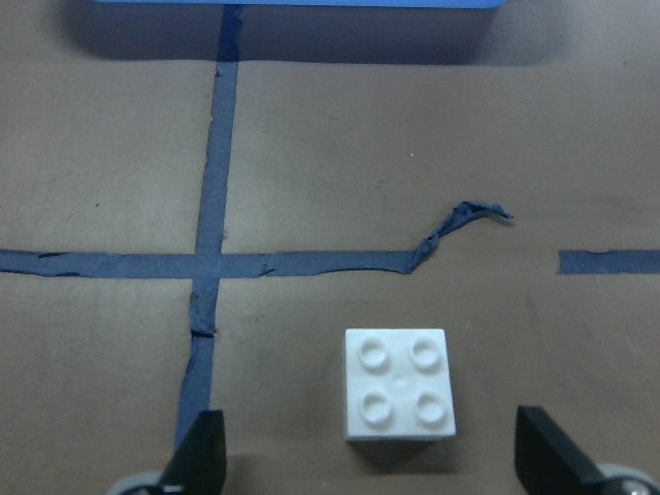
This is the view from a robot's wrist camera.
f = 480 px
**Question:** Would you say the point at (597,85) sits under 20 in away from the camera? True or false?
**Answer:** true

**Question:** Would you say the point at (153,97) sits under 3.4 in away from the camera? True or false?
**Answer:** false

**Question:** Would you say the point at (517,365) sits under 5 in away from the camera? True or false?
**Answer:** false

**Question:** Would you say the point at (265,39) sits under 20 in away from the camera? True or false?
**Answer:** true

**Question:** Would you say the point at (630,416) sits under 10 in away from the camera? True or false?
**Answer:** true

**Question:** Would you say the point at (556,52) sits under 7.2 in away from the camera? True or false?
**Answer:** false

